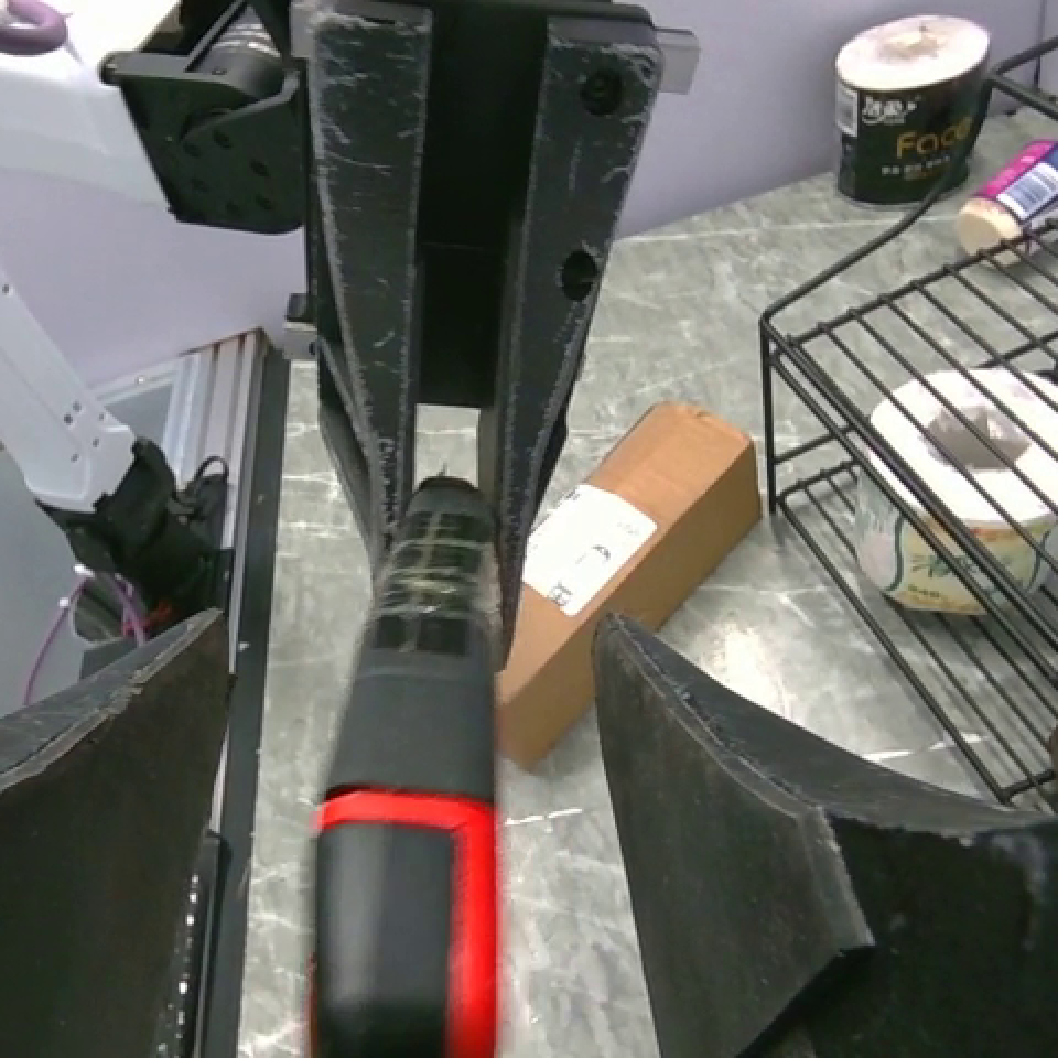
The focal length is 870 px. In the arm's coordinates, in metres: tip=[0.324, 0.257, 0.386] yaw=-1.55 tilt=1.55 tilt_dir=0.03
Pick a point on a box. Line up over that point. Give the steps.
Box: pixel (671, 501)
Going straight down, the gripper lands at: (668, 1005)
Offset right in the image ≈ 0.048 m
Offset up in the image ≈ 0.247 m
Image right, in the arm's axes = (cos(yaw), sin(yaw)) = (cos(-1.55), sin(-1.55)) = (0.021, -1.000)
Image up, in the arm's axes = (-sin(yaw), cos(yaw)) = (1.000, 0.021)
Move = offset right * image right + offset up * image up = 0.048 * (0.021, -1.000) + 0.247 * (1.000, 0.021) = (0.248, -0.043) m
Goal = tip + move = (0.324, 0.257) + (0.248, -0.043) = (0.572, 0.214) m
Length of the move = sqrt(0.248^2 + (-0.043)^2) = 0.252 m
Lined up already (within 0.02 m)? 0.252 >= 0.02, so no
